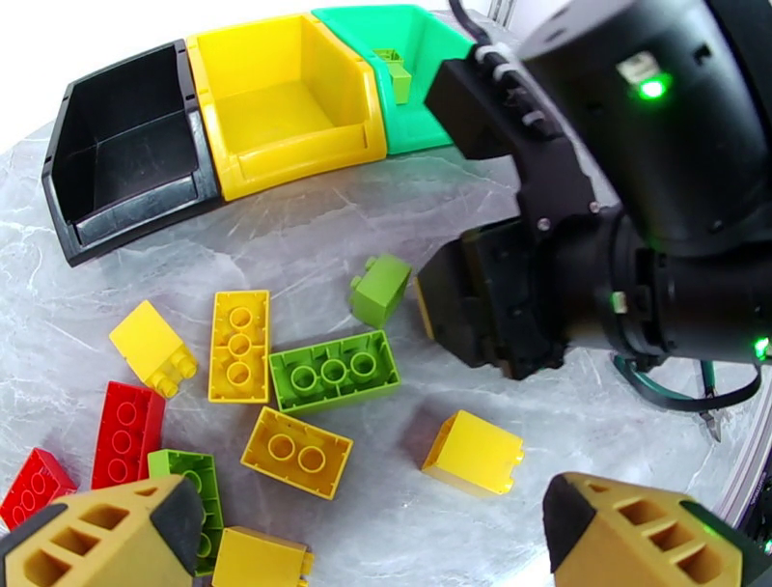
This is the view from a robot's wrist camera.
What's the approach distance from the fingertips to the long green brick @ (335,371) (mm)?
117
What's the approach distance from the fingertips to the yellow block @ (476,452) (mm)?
72
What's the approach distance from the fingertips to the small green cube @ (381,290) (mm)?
142
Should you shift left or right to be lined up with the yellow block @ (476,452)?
right
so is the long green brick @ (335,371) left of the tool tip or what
yep
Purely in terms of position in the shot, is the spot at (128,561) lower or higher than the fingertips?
lower
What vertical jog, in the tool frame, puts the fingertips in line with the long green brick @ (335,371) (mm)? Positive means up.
-47
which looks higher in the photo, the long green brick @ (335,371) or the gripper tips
the long green brick @ (335,371)
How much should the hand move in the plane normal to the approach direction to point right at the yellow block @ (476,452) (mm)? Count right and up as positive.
[47, -64]
